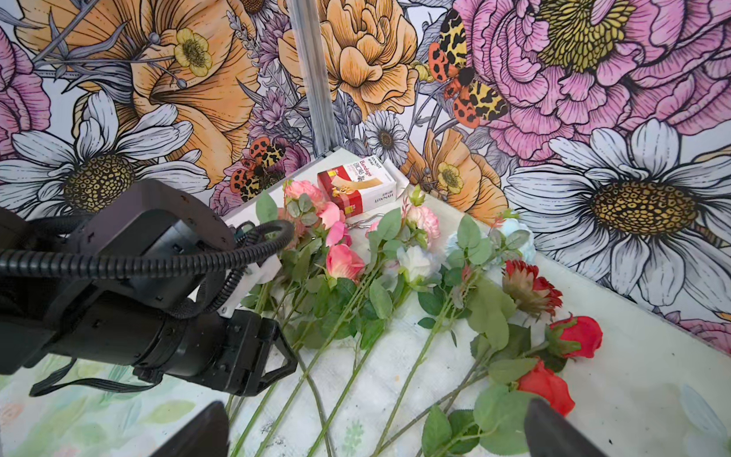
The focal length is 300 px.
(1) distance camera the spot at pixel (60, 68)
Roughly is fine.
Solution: 409 mm
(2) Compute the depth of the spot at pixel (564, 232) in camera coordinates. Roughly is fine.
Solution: 471 mm
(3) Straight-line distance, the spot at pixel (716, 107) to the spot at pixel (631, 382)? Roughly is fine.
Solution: 302 mm
